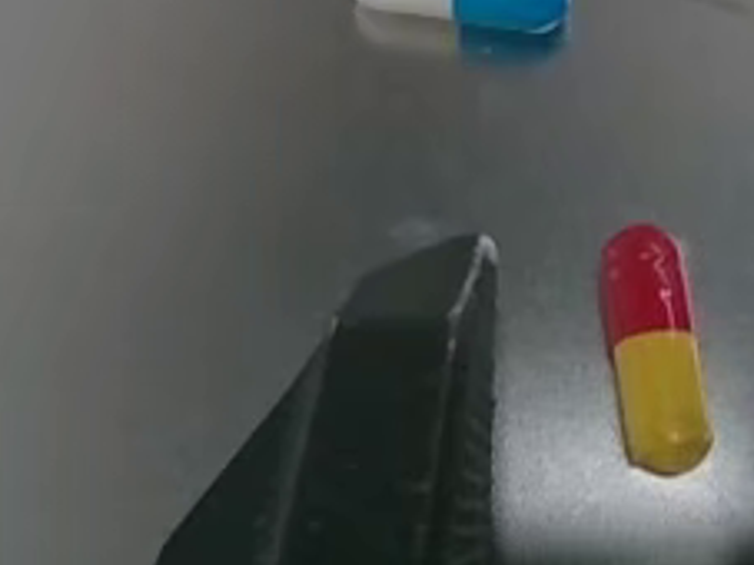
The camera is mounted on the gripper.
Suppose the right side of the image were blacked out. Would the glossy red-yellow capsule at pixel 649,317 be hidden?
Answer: Yes.
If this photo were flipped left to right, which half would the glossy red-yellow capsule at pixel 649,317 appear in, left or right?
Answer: Left.
